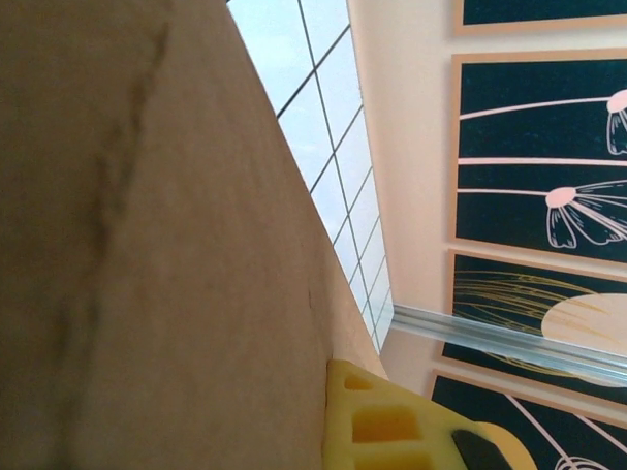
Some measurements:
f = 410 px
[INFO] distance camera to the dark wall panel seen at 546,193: 56 cm.
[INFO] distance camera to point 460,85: 49 cm.
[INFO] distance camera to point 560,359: 79 cm.
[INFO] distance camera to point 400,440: 7 cm.
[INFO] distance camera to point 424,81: 51 cm.
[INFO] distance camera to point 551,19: 41 cm.
